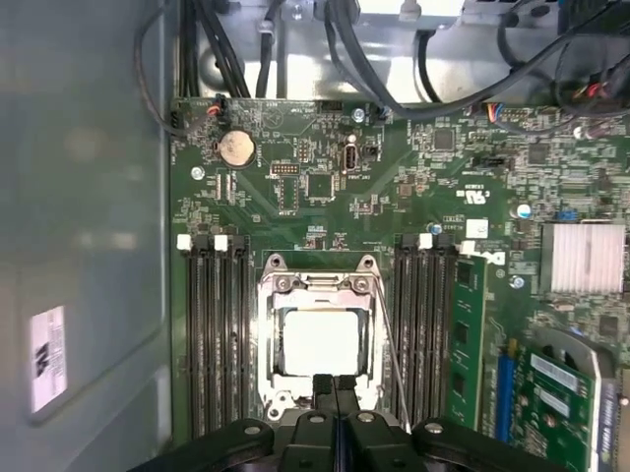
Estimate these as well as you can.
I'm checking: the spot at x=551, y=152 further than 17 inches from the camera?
Nope

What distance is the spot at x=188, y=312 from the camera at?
Estimated at 9.2 inches.

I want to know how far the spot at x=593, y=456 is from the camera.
That's 6.9 inches.

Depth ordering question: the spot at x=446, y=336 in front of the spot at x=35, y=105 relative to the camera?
Nope

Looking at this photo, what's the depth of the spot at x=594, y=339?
Estimated at 9.6 inches.

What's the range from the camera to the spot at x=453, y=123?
Roughly 9.2 inches from the viewpoint.

